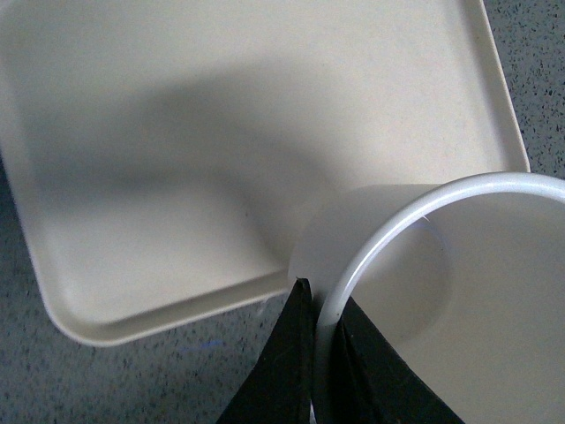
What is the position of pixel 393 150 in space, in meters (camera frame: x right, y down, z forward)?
(0.068, -0.041, 0.214)

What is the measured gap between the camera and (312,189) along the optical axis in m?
0.207

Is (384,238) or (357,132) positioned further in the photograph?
(357,132)

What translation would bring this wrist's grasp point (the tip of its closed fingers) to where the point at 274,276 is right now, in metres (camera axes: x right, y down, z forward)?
(-0.013, 0.012, 0.098)

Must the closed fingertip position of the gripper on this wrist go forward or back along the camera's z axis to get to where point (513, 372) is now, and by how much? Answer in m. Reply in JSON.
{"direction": "forward", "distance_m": 0.021}

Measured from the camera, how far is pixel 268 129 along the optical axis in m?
0.207

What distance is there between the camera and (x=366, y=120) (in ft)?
0.703

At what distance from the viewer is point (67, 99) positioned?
19.6 centimetres

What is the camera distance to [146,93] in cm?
20.1

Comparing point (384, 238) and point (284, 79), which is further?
point (284, 79)

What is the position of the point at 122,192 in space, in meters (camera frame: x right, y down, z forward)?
(-0.089, -0.014, 0.195)

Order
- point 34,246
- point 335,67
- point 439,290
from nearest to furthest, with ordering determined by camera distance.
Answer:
point 439,290 < point 34,246 < point 335,67

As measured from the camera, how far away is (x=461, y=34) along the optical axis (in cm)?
22.7

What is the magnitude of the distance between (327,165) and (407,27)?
10.5 centimetres

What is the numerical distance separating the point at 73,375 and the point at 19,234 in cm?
8.1

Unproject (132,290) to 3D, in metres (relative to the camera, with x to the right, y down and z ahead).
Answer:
(-0.081, 0.040, 0.191)

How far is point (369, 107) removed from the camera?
21.5 centimetres

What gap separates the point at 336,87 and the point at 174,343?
0.176 metres

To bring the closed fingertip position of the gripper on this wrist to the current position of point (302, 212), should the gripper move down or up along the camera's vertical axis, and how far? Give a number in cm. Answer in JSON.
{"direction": "up", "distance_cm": 2.4}

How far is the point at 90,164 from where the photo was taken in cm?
19.5

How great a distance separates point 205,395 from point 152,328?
48mm

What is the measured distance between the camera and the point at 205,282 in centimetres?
19.6

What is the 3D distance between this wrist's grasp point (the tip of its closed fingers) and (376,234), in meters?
0.034

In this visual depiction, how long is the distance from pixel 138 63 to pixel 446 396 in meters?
0.225

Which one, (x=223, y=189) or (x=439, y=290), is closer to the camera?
(x=439, y=290)

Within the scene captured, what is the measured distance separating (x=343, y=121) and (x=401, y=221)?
0.150 meters

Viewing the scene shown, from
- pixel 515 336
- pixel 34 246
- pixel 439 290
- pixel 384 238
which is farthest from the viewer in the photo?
pixel 34 246
